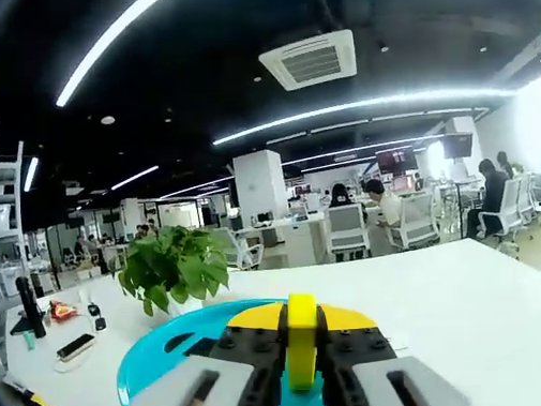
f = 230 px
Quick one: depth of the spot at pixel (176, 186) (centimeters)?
570.0 cm.
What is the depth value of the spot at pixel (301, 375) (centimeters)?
10.1 cm.
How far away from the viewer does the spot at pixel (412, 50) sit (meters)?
1.954 m.
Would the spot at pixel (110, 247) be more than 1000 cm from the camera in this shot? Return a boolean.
False
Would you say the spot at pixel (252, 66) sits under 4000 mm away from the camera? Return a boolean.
True
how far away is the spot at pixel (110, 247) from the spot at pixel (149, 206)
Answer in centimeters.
175.0 cm.
